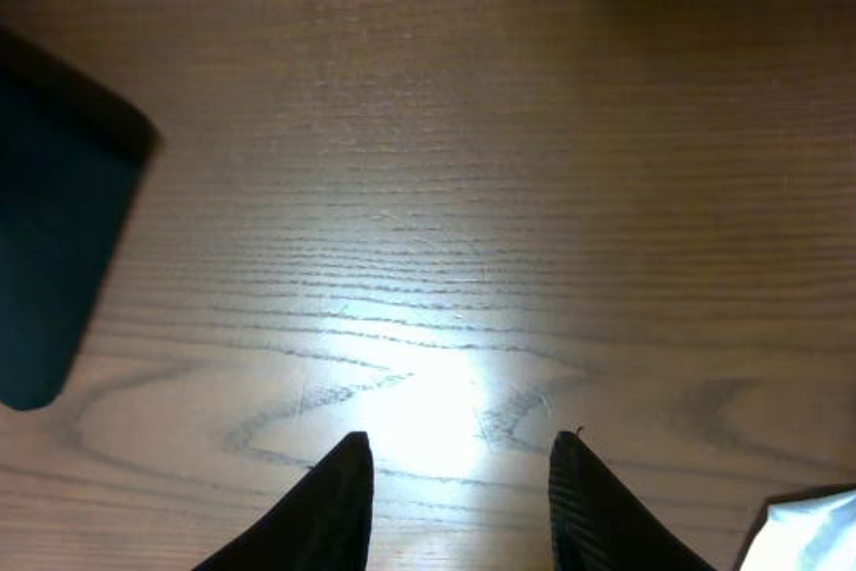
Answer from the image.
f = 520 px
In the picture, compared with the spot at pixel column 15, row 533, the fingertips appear higher.
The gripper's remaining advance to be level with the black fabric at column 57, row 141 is 6 in.
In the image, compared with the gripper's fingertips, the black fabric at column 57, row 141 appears higher.
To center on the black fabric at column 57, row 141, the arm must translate left.
